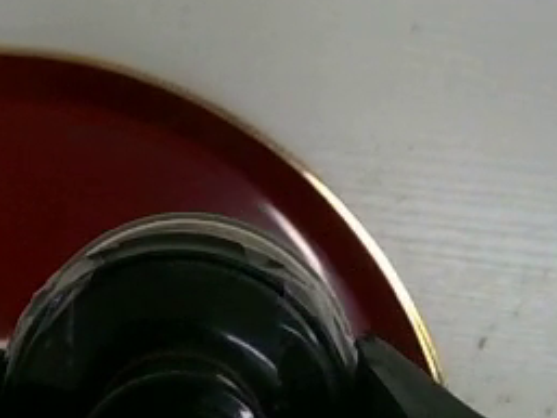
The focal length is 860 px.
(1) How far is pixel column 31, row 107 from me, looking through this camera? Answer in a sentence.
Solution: By my estimate, pixel column 31, row 107 is 28.7 cm from the camera.
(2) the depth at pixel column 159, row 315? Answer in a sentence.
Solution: The distance between the lens and pixel column 159, row 315 is 12.5 cm.
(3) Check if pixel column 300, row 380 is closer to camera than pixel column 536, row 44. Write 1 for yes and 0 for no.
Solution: 1
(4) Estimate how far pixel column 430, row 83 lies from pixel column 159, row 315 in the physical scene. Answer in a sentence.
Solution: The distance of pixel column 159, row 315 from pixel column 430, row 83 is about 20.1 cm.
